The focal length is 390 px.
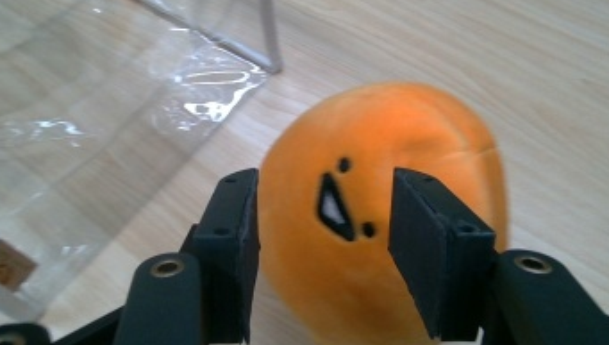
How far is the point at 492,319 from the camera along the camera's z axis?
0.071 metres

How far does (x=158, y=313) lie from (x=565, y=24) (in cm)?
43.5

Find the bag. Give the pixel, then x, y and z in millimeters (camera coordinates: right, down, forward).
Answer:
(77, 136), at (-169, -27, 283)

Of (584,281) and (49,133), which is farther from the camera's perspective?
(49,133)

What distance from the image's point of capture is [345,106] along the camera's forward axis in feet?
0.551

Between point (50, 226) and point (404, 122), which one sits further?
point (50, 226)

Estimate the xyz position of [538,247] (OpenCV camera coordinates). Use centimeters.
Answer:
(15.6, 5.0, 26.3)

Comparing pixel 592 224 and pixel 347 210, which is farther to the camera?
pixel 592 224

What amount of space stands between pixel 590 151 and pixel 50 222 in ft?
1.290

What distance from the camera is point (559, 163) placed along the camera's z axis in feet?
0.964

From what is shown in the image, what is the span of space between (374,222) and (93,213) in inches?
8.10

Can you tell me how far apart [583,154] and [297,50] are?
9.36 inches

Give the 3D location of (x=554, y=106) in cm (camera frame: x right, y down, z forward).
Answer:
(20.2, -5.4, 31.9)

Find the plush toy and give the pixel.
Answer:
(379, 252)

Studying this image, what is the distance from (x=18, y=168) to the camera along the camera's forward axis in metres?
0.269

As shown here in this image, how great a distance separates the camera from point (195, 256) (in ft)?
0.236

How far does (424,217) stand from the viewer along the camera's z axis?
83 millimetres

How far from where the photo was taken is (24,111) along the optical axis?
291mm

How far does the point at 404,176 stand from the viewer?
0.321 ft
